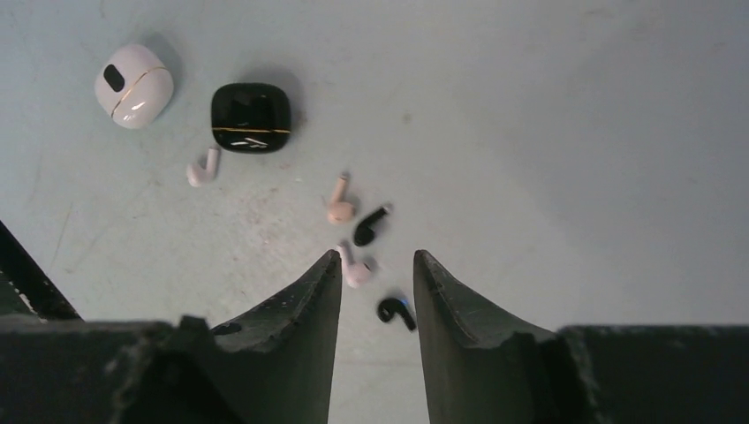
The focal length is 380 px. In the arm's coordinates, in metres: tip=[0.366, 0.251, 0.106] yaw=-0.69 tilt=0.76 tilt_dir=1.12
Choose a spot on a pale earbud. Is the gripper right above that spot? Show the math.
Pale earbud: pixel (356, 273)
Spot straight below the gripper: (413, 217)
Offset right in the image ~ -0.037 m
Offset up in the image ~ -0.037 m
Image right, in the arm's axes = (cos(yaw), sin(yaw)) = (cos(-0.69), sin(-0.69)) = (0.771, -0.637)
Image up, in the arm's axes = (-sin(yaw), cos(yaw)) = (0.637, 0.771)
Move = offset right * image right + offset up * image up = -0.037 * (0.771, -0.637) + (-0.037) * (0.637, 0.771) = (-0.052, -0.005) m
Target = tip + move = (0.366, 0.251) + (-0.052, -0.005) = (0.314, 0.246) m
Distance to move = sqrt((-0.052)**2 + (-0.005)**2) = 0.052 m
Lined up (within 0.02 m)? 0.052 >= 0.02, so no
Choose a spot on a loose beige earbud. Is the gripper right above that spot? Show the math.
Loose beige earbud: pixel (338, 209)
Spot straight below the gripper: (413, 217)
Offset right in the image ~ -0.049 m
Offset up in the image ~ 0.005 m
Image right, in the arm's axes = (cos(yaw), sin(yaw)) = (cos(-0.69), sin(-0.69)) = (0.771, -0.637)
Image up, in the arm's axes = (-sin(yaw), cos(yaw)) = (0.637, 0.771)
Move = offset right * image right + offset up * image up = -0.049 * (0.771, -0.637) + 0.005 * (0.637, 0.771) = (-0.035, 0.035) m
Target = tip + move = (0.366, 0.251) + (-0.035, 0.035) = (0.331, 0.286) m
Distance to move = sqrt((-0.035)**2 + 0.035**2) = 0.049 m
Lined up (within 0.02 m)? 0.049 >= 0.02, so no
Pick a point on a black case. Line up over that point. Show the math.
Black case: pixel (251, 117)
Spot straight below the gripper: (413, 217)
Offset right in the image ~ -0.096 m
Offset up in the image ~ 0.065 m
Image right, in the arm's axes = (cos(yaw), sin(yaw)) = (cos(-0.69), sin(-0.69)) = (0.771, -0.637)
Image up, in the arm's axes = (-sin(yaw), cos(yaw)) = (0.637, 0.771)
Move = offset right * image right + offset up * image up = -0.096 * (0.771, -0.637) + 0.065 * (0.637, 0.771) = (-0.033, 0.111) m
Target = tip + move = (0.366, 0.251) + (-0.033, 0.111) = (0.333, 0.362) m
Distance to move = sqrt((-0.033)**2 + 0.111**2) = 0.116 m
Lined up to begin with (within 0.02 m)? 0.116 >= 0.02, so no
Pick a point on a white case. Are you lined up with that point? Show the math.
White case: pixel (134, 86)
Spot straight below the gripper: (413, 217)
Offset right in the image ~ -0.180 m
Offset up in the image ~ 0.088 m
Image right, in the arm's axes = (cos(yaw), sin(yaw)) = (cos(-0.69), sin(-0.69)) = (0.771, -0.637)
Image up, in the arm's axes = (-sin(yaw), cos(yaw)) = (0.637, 0.771)
Move = offset right * image right + offset up * image up = -0.180 * (0.771, -0.637) + 0.088 * (0.637, 0.771) = (-0.083, 0.183) m
Target = tip + move = (0.366, 0.251) + (-0.083, 0.183) = (0.283, 0.434) m
Distance to move = sqrt((-0.083)**2 + 0.183**2) = 0.201 m
Lined up (within 0.02 m)? 0.201 >= 0.02, so no
